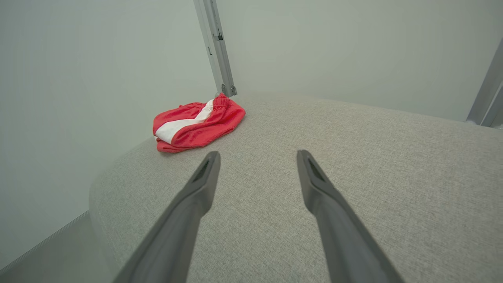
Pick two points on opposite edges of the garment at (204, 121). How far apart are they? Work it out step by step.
Physical size ≈ 18.3 cm
Endpoints: (156, 136), (244, 110)
Size in the image = √((244 - 156)² + (136 - 110)²) = 92 px
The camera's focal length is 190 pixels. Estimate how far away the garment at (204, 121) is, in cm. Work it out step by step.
Distance = focal length × physical size / size in the image = 190 × 18.3 / 92 = 37.8 cm
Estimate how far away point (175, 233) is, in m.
0.065
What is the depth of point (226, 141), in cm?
36.2
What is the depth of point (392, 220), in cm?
18.7
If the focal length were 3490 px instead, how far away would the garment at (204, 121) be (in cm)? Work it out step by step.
Distance = focal length × physical size / size in the image = 3490 × 18.3 / 92 = 694.2 cm
